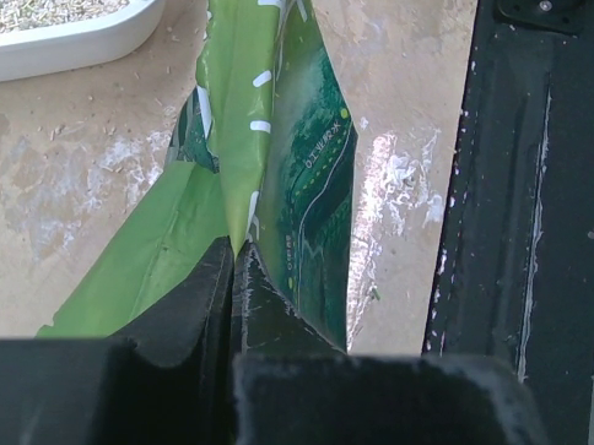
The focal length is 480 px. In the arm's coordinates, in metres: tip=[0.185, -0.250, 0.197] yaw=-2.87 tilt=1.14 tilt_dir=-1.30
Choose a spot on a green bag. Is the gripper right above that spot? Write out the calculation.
Green bag: pixel (285, 158)
Spot straight below the gripper: (236, 251)
Gap right in the picture ~ 0.018 m
Gap up in the picture ~ 0.042 m
Picture right, in the arm's axes = (cos(yaw), sin(yaw)) = (cos(-2.87), sin(-2.87)) = (-0.963, -0.268)
Picture up, in the arm's axes = (-sin(yaw), cos(yaw)) = (0.268, -0.963)
Move = gap right * picture right + gap up * picture up = 0.018 * (-0.963, -0.268) + 0.042 * (0.268, -0.963) = (-0.006, -0.045) m
Goal = tip + move = (0.185, -0.250) + (-0.006, -0.045) = (0.179, -0.295) m
Distance to move = sqrt((-0.006)**2 + (-0.045)**2) = 0.045 m
Lined up (within 0.02 m)? 0.045 >= 0.02, so no
